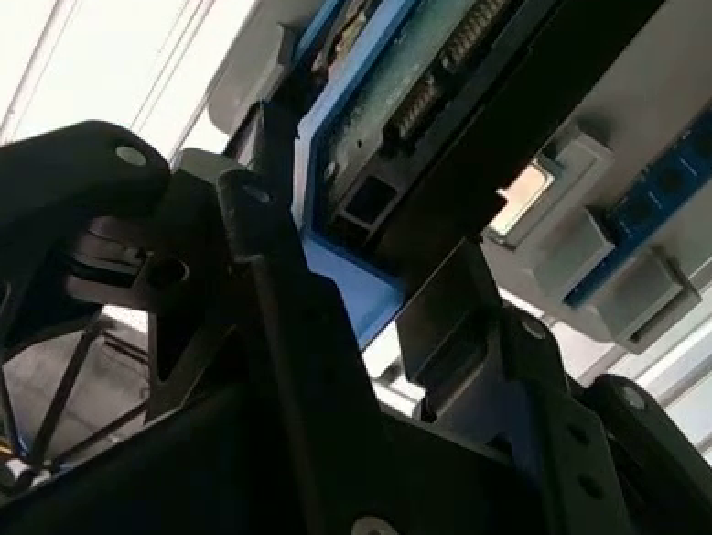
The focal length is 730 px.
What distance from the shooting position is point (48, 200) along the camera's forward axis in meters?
0.087

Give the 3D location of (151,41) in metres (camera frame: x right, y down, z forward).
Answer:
(-0.075, -0.083, 0.258)

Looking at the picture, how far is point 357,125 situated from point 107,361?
4.604 feet

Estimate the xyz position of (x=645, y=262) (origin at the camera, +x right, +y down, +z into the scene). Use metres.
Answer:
(0.118, -0.002, 0.305)

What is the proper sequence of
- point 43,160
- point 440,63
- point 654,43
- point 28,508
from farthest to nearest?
1. point 654,43
2. point 440,63
3. point 43,160
4. point 28,508

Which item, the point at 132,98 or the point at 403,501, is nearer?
the point at 403,501

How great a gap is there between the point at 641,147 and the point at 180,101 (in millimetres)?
175

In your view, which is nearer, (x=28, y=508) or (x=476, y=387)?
(x=28, y=508)

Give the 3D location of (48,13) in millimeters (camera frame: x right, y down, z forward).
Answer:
(-111, -92, 251)

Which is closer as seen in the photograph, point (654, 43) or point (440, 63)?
point (440, 63)

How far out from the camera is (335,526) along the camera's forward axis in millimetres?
65

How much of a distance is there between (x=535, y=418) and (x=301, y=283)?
35 millimetres

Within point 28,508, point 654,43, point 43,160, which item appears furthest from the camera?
point 654,43

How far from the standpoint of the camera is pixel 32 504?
0.060 m

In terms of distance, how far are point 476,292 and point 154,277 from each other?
5.5 cm

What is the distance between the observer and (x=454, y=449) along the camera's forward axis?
92 mm

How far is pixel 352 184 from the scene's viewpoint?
4.58 inches

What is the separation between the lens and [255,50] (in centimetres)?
25.4

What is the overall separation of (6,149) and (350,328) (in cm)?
5.0

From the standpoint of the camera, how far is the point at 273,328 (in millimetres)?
84

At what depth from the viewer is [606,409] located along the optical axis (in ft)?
0.388

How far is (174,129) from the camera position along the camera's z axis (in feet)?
0.912

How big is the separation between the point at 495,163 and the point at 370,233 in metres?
0.023
